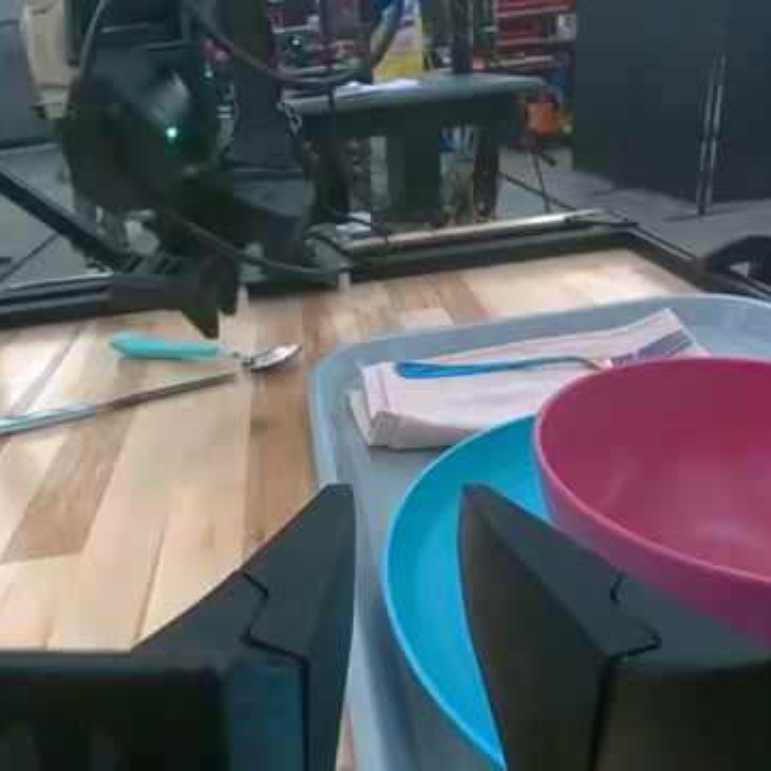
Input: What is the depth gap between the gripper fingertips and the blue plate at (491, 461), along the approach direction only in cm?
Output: 22.9 cm.
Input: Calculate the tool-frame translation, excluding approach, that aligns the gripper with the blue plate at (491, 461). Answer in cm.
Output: 6.8 cm to the right / 10.5 cm down.
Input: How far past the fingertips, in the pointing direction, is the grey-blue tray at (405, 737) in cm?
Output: 8.8 cm.
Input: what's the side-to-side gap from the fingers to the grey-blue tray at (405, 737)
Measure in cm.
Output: 1.3 cm to the right.
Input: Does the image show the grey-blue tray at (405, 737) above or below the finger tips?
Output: Below.
